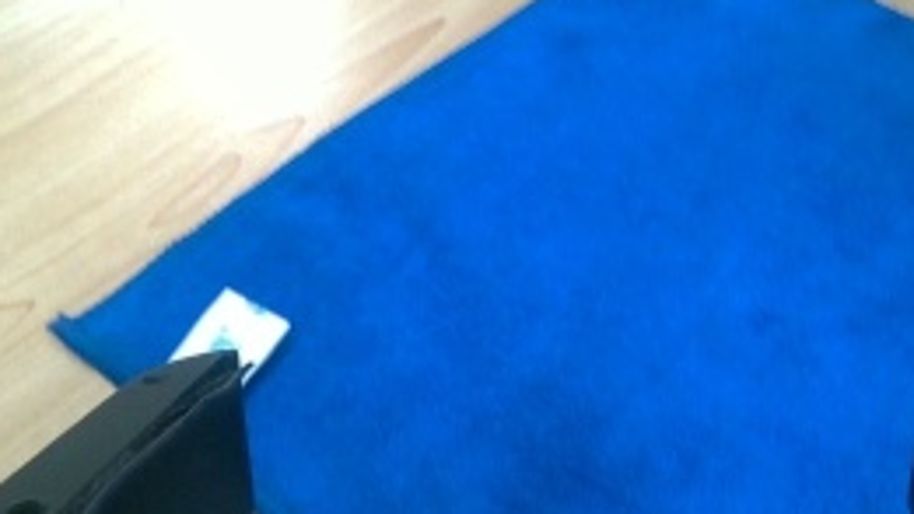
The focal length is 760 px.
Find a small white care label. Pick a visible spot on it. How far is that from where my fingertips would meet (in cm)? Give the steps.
Where the fingertips would meet: at (563, 389), depth ~ 11.4 cm
Small white care label: at (236, 326), depth ~ 19.7 cm
Ahead = object depth - fingertip depth = 19.7 - 11.4 = 8.3 cm
Right of the fingertips ~ -7.7 cm
Down from the fingertips ~ -1.1 cm
Straight-line distance = sqrt(ahead**2 + right**2 + down**2) = sqrt(8.3**2 + (-7.7)**2 + (-1.1)**2) = 11.4 cm
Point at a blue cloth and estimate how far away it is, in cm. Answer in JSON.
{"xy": [625, 260], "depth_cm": 22.5}
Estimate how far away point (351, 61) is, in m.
0.268
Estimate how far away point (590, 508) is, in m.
0.183
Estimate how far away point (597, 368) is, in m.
0.203
